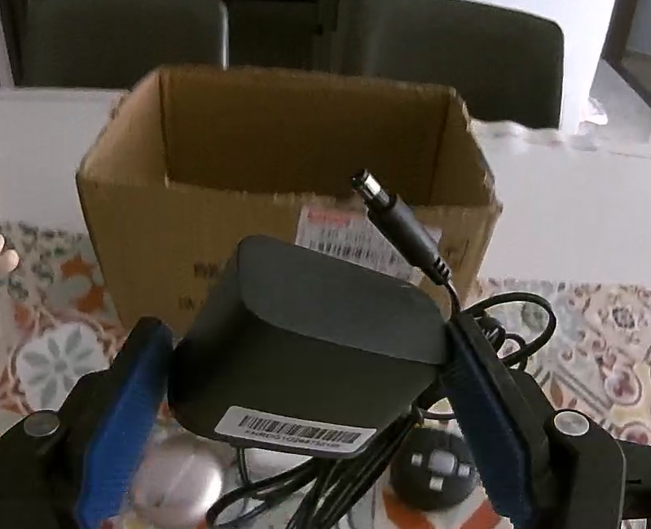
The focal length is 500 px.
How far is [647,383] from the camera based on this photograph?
0.351m

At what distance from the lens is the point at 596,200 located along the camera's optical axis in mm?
529

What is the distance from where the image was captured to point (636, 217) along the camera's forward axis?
1.681 ft

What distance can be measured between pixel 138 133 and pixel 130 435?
0.300m

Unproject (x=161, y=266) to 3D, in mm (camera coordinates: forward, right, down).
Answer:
(294, -99, 3)

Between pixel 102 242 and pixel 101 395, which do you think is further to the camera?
pixel 102 242

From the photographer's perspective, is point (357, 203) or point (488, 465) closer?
point (488, 465)

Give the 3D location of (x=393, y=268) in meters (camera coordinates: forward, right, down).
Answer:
(0.283, 0.038, 0.003)

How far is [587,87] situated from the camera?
4.689 ft

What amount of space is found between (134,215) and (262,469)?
16.6 centimetres

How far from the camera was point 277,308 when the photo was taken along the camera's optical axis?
0.096 m

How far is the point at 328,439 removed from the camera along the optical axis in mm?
118

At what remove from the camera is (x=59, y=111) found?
601 millimetres

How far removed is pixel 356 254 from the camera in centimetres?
27.7

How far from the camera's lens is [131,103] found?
1.035ft

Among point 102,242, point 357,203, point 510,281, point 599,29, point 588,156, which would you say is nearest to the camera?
point 357,203

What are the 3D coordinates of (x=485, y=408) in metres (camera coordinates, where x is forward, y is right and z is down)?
(0.090, 0.030, 0.028)

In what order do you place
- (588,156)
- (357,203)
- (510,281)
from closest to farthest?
(357,203) → (510,281) → (588,156)

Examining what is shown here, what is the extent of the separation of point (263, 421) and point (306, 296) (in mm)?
32

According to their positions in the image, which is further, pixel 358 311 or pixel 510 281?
pixel 510 281

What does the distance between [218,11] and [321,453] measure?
67.2cm

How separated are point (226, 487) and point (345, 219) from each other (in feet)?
0.590

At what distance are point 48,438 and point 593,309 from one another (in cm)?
44.3
